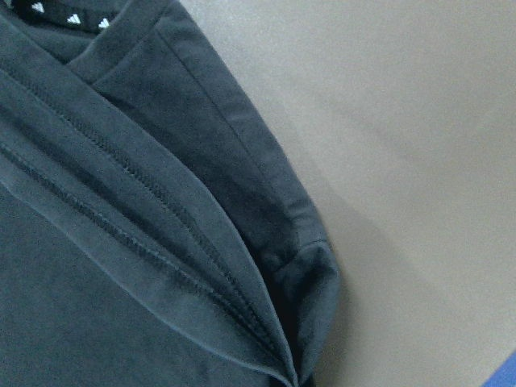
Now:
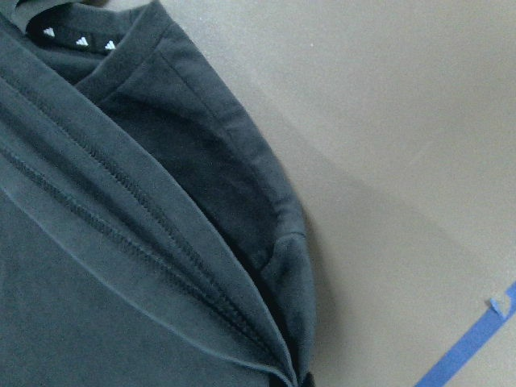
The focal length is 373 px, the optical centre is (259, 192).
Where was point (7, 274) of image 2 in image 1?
[0, 274]
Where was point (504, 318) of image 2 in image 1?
out of view
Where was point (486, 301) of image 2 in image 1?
out of view
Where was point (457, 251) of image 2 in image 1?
out of view
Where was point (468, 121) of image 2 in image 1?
out of view
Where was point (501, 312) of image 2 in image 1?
out of view
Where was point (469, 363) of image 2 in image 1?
out of view
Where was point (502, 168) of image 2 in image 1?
out of view
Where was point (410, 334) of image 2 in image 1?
[468, 340]
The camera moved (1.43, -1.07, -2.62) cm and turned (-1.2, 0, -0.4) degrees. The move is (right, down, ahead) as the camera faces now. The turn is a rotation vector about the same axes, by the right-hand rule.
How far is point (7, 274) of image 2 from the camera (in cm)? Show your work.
Same point in image 1: (0, 274)
Lens distortion: small
Corrected for the turn = (0, 274) rotated by (1.2, 0, 0.4) degrees = (1, 264)
Disparity in y = 264 - 274 = -10 px
Pixels from centre = 264 - 192 = 72 px
Depth = (focal length * move down - pixels from centre * move ahead) / disparity = (373 * (-1.07) - 72 * (-2.62)) / (-10) = (-399.11 - (-188.64)) / (-10) = -210.47 / (-10) = 21.0 cm
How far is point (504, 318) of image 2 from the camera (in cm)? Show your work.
Same point in image 1: out of view, so can't triangulate
Depth by eye ~ 18.6 cm
